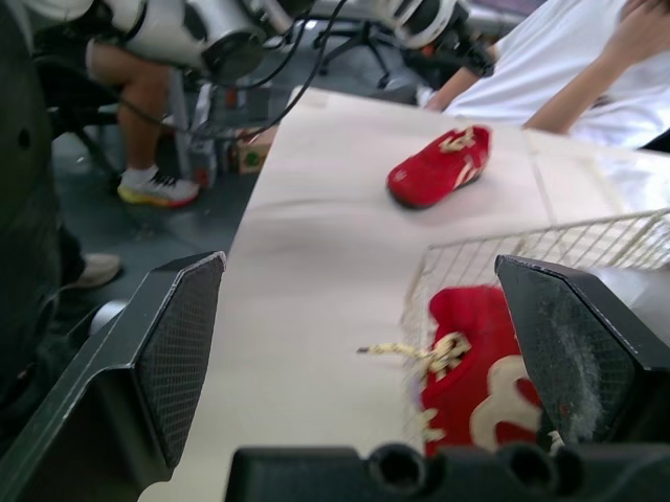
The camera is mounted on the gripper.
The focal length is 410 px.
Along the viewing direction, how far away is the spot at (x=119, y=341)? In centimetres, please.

About 6.3 cm

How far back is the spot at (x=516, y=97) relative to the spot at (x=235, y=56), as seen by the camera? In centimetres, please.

About 54.0 cm

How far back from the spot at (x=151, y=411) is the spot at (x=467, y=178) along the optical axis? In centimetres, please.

About 44.3 cm

